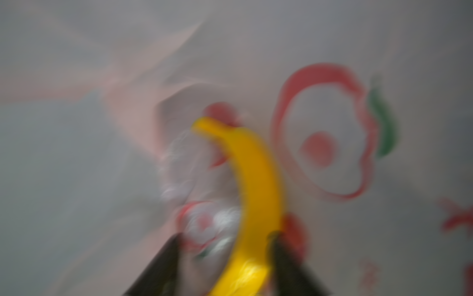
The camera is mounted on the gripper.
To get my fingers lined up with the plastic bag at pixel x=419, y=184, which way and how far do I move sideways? 12.0 cm right
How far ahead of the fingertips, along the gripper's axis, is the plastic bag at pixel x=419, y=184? 1.9 cm
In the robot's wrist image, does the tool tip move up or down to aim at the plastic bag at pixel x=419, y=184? up
